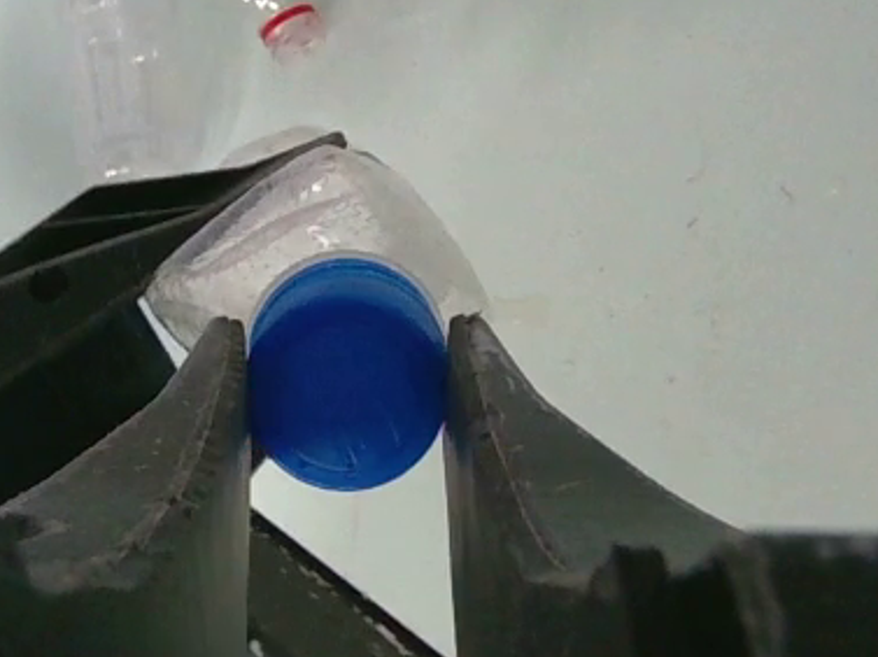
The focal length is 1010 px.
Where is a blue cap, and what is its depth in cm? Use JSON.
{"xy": [345, 350], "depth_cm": 13.2}
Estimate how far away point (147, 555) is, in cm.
7.0
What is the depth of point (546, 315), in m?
0.432
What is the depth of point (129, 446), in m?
0.097
